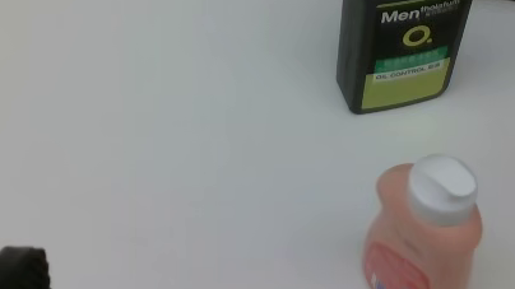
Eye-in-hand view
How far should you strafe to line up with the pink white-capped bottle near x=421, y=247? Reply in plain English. That's 0.067 m to the right.
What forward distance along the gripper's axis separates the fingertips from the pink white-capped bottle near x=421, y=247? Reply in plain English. 0.215 m in the pointing direction.
